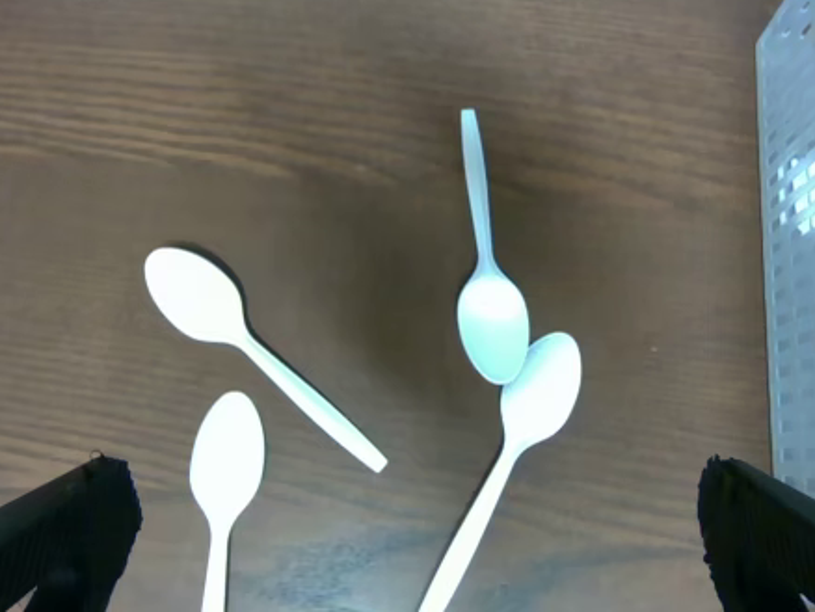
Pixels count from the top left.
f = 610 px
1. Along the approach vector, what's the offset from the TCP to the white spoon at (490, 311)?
8.2 inches
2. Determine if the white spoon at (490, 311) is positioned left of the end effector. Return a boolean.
False
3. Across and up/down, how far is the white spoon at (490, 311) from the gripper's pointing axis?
Right by 1.7 inches, down by 3.3 inches
